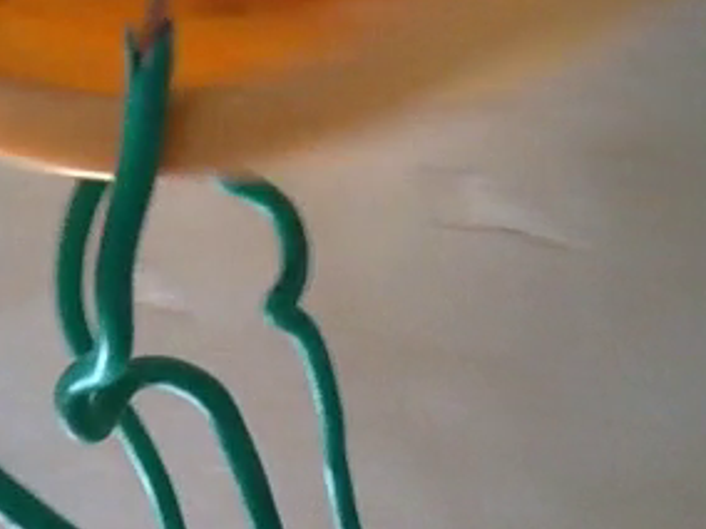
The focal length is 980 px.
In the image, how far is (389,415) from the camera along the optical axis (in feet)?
0.431

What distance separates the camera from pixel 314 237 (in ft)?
0.443

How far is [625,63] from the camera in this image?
11.8 centimetres

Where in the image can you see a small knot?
(93, 396)

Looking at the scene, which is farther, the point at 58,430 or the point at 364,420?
the point at 58,430

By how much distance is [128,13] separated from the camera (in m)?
0.129

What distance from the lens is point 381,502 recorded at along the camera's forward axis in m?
0.132

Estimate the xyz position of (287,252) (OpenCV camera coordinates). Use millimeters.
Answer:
(-9, -1, 134)

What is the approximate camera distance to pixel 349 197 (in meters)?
0.133

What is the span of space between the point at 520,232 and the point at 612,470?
0.031 metres

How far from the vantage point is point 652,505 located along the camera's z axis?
0.118m

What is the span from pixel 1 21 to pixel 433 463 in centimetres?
8.1

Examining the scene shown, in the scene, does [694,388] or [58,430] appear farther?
[58,430]

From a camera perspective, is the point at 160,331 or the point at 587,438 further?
the point at 160,331

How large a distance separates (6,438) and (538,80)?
0.336 feet

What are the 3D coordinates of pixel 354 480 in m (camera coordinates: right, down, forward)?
(0.000, 0.030, 0.134)

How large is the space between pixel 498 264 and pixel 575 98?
21 mm

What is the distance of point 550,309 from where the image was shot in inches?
4.81
